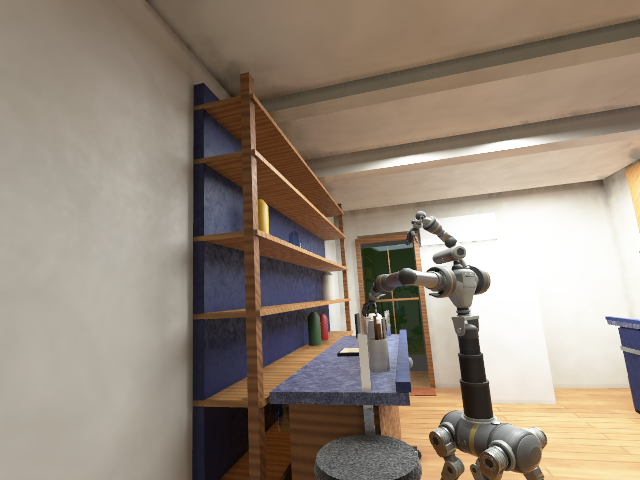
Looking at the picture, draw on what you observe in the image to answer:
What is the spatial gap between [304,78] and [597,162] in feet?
12.35

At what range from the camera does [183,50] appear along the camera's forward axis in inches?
66.46

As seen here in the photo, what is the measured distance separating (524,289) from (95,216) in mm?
4313

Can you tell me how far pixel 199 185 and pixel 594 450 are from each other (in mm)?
3560

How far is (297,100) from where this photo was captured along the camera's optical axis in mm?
2149

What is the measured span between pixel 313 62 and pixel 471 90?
1140mm

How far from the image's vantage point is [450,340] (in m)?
4.62

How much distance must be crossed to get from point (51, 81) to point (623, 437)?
14.565ft

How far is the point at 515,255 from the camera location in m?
4.00

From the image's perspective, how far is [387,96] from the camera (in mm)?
2095

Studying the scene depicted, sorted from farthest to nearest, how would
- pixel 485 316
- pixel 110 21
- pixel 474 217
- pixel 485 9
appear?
1. pixel 474 217
2. pixel 485 316
3. pixel 485 9
4. pixel 110 21

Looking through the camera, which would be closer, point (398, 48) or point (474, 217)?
point (398, 48)

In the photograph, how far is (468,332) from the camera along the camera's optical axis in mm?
1978

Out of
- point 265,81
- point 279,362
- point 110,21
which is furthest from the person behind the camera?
point 279,362

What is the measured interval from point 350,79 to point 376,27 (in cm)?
40.9

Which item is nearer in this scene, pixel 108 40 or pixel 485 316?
pixel 108 40

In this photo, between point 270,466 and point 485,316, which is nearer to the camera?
point 270,466

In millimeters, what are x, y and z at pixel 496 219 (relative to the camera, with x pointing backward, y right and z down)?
(-4712, 2534, -294)

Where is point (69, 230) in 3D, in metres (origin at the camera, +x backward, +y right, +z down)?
(-1.003, -0.765, -0.029)

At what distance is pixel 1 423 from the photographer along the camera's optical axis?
0.79 metres

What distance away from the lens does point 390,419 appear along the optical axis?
1931 millimetres

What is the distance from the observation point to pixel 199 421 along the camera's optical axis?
1.46 metres

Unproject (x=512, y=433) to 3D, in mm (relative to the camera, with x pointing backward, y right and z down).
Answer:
(-1738, 1019, 1025)
